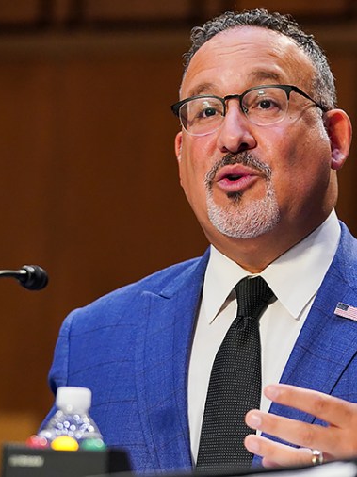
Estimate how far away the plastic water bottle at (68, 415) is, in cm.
359.8
